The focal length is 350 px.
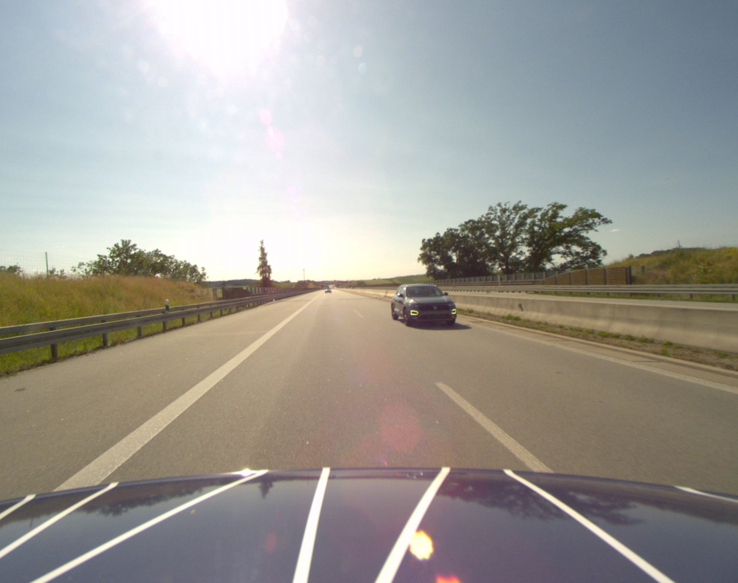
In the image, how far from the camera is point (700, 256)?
2843cm

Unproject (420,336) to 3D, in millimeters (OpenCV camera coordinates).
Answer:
(1450, 1389, 11025)

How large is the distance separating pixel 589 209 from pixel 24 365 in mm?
68967

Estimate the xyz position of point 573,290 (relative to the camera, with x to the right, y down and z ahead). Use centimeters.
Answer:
(1793, -8, 3419)

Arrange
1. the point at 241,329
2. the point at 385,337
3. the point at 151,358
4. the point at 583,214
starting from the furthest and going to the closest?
the point at 583,214, the point at 241,329, the point at 385,337, the point at 151,358

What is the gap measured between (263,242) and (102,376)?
72.4 meters

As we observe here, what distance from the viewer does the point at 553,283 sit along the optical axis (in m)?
37.1

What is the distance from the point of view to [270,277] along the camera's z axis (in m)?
73.4

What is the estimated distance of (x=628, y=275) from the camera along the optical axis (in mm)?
28617

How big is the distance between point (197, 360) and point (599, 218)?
66.3 metres

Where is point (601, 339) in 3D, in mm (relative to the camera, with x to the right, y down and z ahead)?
(5700, 1200, 9668)

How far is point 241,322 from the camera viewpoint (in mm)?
17263

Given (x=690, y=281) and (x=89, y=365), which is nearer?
(x=89, y=365)

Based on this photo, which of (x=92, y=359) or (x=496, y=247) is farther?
(x=496, y=247)

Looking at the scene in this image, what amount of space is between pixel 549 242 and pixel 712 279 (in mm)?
39323

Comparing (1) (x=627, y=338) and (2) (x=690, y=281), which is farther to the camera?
(2) (x=690, y=281)

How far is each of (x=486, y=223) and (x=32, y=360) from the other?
3088 inches

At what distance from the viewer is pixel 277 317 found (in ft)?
63.3

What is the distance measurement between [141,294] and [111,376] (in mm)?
16607

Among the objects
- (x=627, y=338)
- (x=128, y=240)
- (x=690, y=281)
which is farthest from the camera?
(x=128, y=240)

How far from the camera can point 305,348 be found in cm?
959

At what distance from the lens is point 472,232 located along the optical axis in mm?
78518

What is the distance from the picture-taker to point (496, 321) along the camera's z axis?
14074 mm
